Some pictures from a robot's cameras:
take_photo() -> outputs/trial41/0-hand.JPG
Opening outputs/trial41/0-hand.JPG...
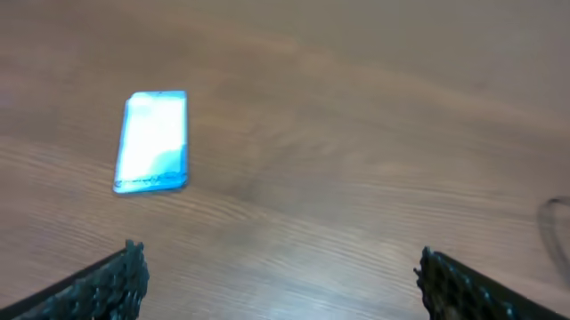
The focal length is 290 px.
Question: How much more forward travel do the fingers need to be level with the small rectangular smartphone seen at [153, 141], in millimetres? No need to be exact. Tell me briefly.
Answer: About 262mm along the axis.

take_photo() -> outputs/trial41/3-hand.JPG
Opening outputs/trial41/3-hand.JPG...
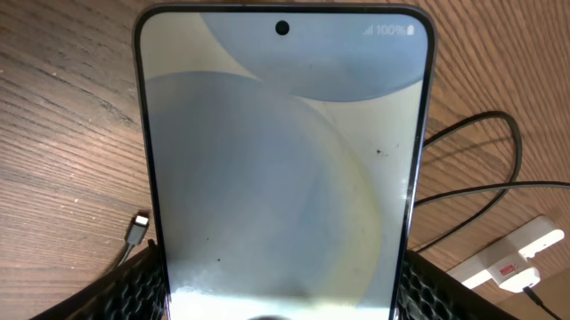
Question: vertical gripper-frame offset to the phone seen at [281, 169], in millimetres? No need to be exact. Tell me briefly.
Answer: Jog 36mm up.

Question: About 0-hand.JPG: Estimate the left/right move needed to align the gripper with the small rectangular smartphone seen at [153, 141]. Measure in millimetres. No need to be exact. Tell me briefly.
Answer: That's 165mm to the left.

